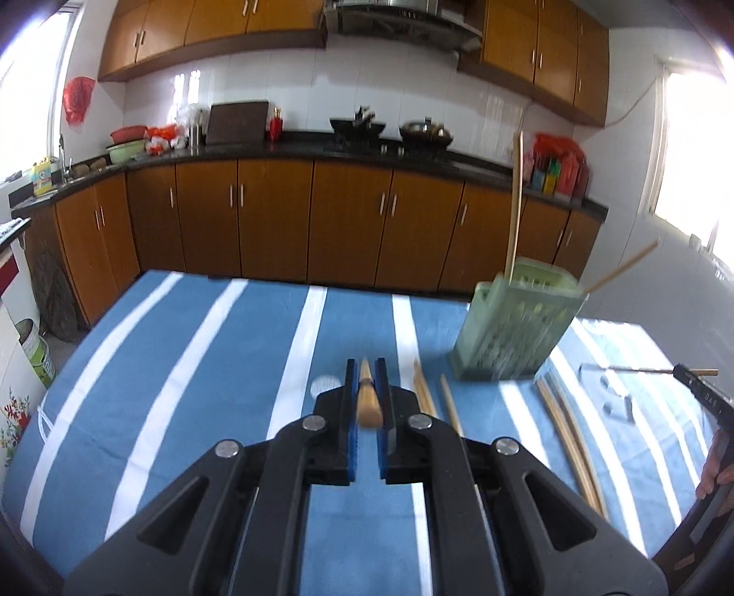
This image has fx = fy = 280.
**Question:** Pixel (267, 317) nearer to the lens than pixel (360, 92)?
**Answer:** yes

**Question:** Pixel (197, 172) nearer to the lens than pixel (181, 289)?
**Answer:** no

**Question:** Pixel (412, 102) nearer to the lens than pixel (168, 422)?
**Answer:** no

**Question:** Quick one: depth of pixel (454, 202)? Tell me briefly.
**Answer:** 1.359 m.

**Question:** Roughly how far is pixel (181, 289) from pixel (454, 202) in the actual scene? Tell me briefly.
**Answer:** approx 1.327 m

